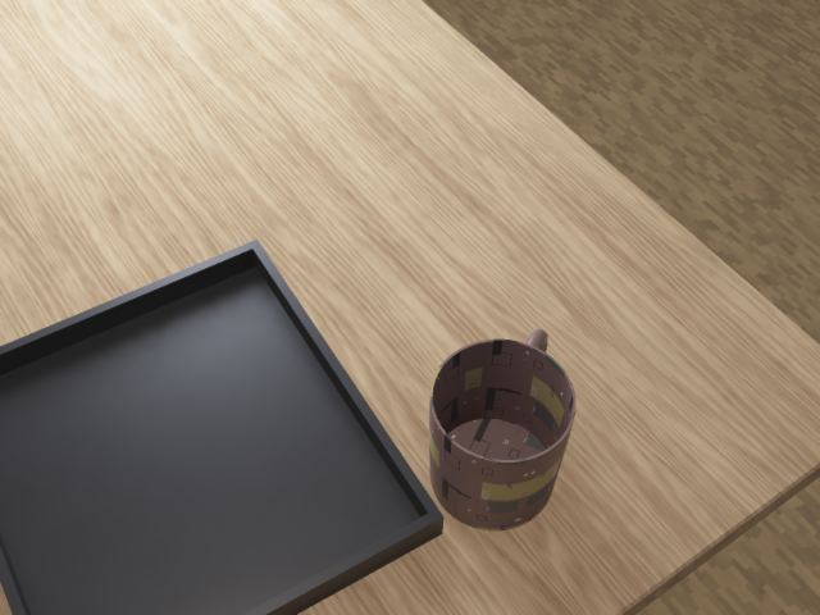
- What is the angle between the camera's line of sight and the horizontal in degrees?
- about 52 deg
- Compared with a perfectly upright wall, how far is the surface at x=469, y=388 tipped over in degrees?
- about 1 deg
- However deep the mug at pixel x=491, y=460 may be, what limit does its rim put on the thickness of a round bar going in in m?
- about 0.08 metres
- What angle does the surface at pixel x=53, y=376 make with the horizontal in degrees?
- about 0 deg
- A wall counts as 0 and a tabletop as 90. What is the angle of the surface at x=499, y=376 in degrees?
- about 1 deg
